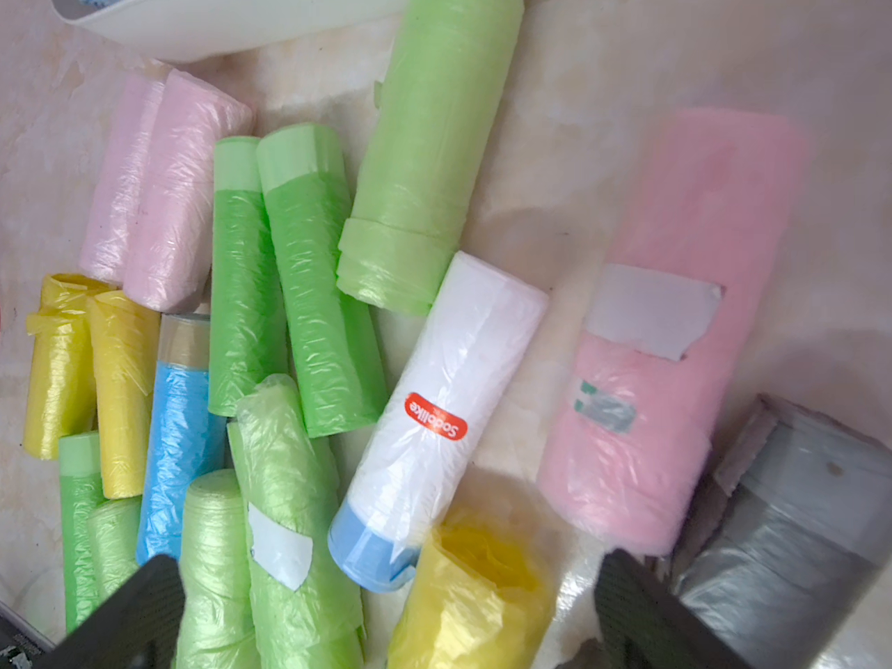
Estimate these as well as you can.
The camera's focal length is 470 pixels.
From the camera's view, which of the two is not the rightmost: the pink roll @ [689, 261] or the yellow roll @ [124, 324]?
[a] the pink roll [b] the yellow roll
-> b
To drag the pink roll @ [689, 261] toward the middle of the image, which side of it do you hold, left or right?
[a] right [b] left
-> b
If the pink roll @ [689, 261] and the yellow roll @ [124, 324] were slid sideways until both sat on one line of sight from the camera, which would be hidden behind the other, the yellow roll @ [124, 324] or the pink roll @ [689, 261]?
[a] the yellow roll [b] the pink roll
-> a
